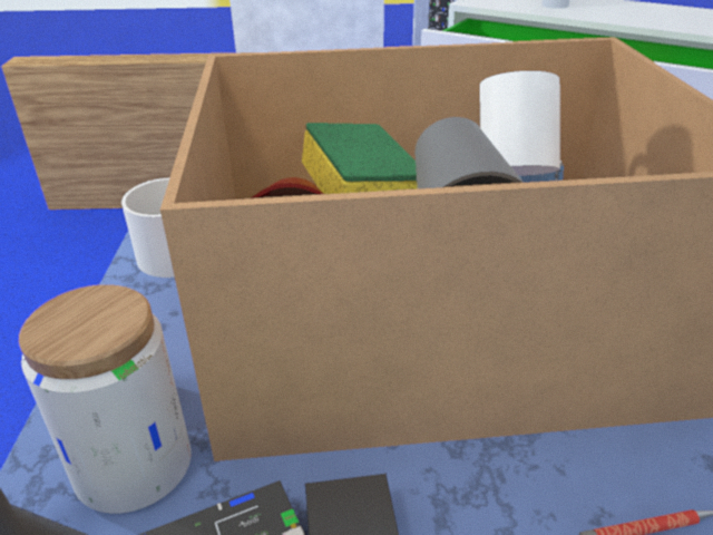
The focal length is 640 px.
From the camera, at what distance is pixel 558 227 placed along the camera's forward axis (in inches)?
15.64

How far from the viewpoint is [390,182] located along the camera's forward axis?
20.18 inches

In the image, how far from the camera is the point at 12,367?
1.567 m

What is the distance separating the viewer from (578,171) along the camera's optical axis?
0.713m

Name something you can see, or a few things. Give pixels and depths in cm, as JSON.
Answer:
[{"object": "sponge", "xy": [355, 158], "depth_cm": 52.5}, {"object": "mug", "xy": [523, 119], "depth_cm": 51.6}, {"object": "jar", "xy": [107, 396], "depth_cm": 38.7}]

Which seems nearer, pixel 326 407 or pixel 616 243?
pixel 616 243

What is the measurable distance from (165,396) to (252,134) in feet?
1.035

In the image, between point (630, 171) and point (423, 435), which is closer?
point (423, 435)

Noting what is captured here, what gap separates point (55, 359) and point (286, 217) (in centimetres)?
15.8

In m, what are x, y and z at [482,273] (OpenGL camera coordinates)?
(0.081, -0.004, -0.412)

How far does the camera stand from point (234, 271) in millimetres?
392

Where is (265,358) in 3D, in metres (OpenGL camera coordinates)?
(-0.062, -0.062, -0.435)

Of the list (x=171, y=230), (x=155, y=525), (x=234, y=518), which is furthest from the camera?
(x=155, y=525)

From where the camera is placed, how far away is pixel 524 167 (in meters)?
0.531

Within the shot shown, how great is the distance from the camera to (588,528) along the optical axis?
438mm

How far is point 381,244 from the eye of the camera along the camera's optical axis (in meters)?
0.392

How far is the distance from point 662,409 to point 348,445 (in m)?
0.249

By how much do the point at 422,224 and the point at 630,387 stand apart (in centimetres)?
22.8
